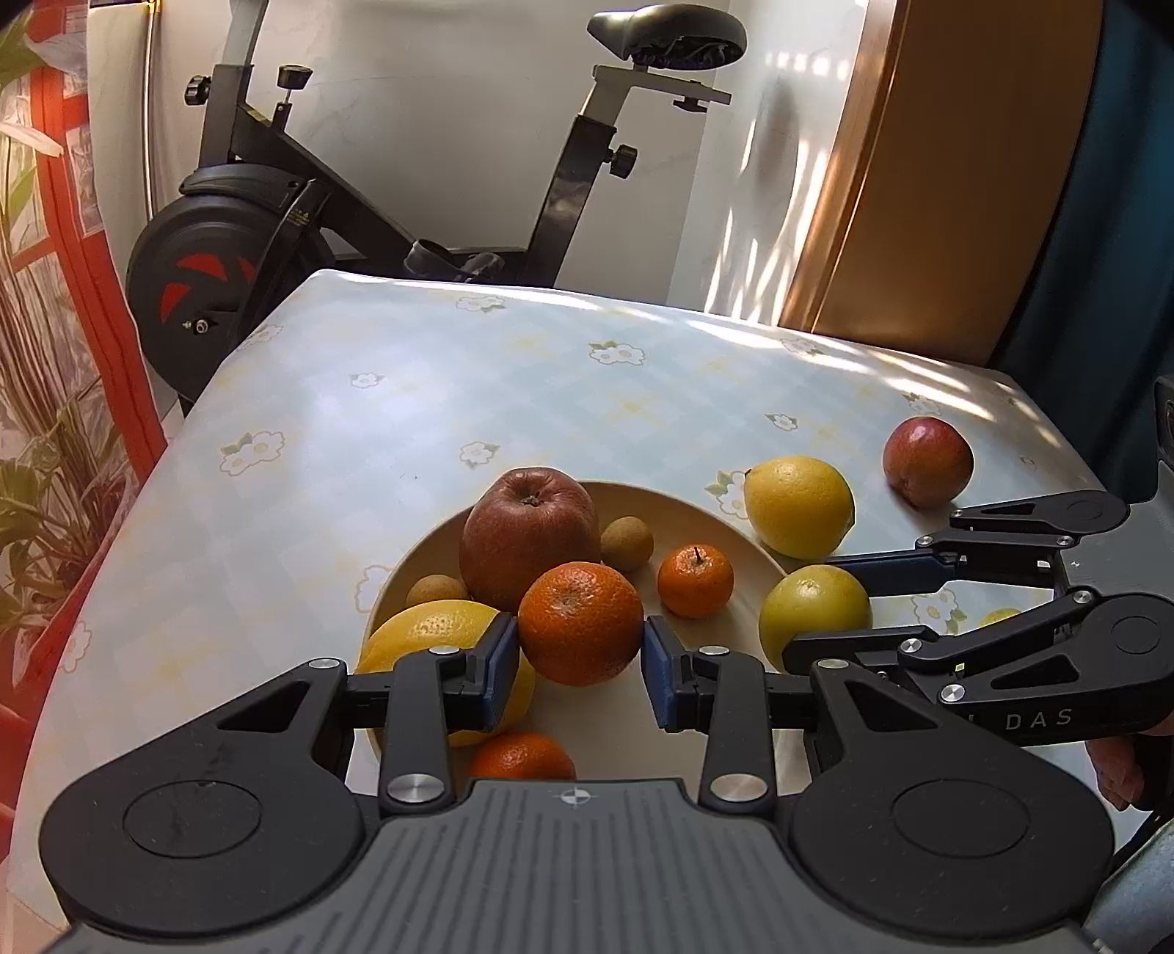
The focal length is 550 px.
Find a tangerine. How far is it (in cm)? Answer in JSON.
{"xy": [536, 756], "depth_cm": 16.8}
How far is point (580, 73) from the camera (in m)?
0.798
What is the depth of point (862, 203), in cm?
45.3
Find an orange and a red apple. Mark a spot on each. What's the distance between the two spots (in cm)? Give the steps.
Orange: pixel (580, 617), depth ≈ 14.2 cm
Red apple: pixel (536, 521), depth ≈ 21.1 cm
Difference in the image plane ≈ 2.8 cm
Depth difference = 21.1 - 14.2 = 6.9 cm
Total distance = √(difference in the image plane² + depth difference²) = √(2.8² + 6.9²) = 7.4 cm
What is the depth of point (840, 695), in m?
0.081
